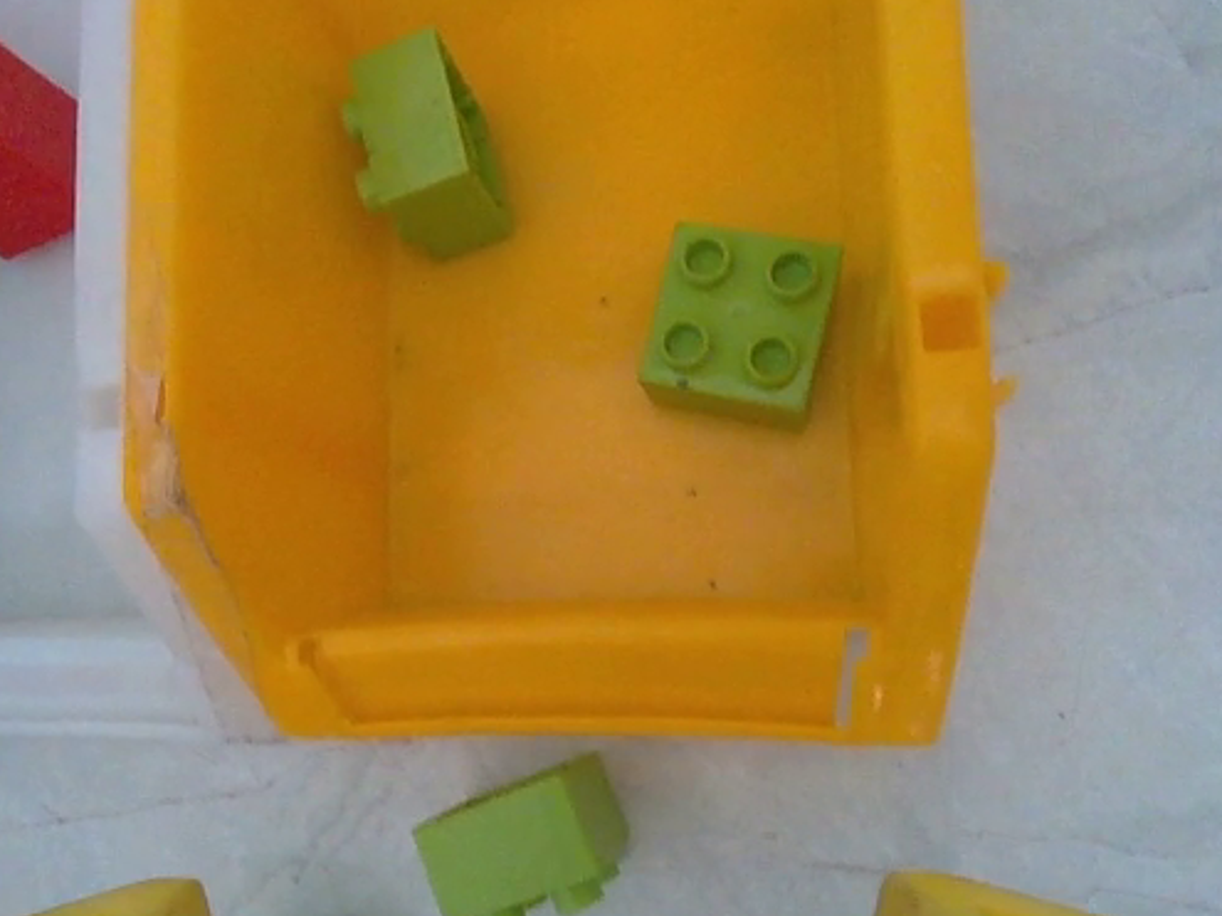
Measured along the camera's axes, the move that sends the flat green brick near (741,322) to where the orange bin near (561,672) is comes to 1.3 inches to the left, 2.5 inches down and 0.6 inches back.
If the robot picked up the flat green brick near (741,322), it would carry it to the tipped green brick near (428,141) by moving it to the left in the frame.
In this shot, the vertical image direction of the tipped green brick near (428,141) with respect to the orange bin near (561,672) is up.
